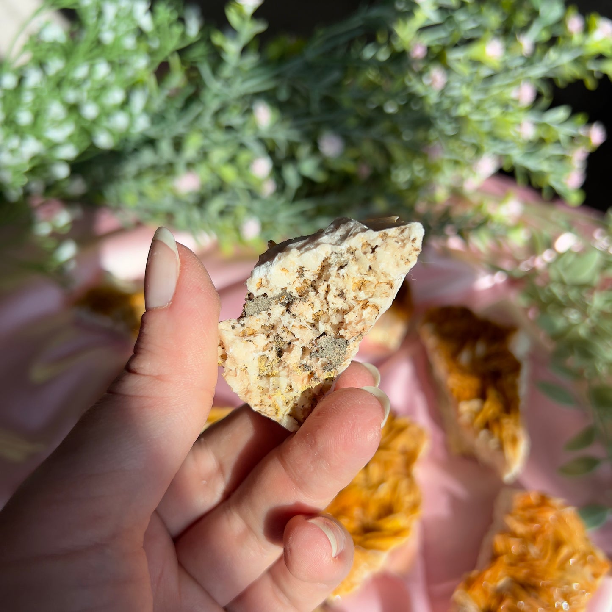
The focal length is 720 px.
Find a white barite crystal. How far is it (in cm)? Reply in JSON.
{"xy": [313, 313], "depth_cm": 16.9}
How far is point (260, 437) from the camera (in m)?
0.20
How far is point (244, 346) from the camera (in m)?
0.17
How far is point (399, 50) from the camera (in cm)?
23.0
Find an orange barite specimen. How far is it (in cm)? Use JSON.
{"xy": [380, 501], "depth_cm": 22.8}
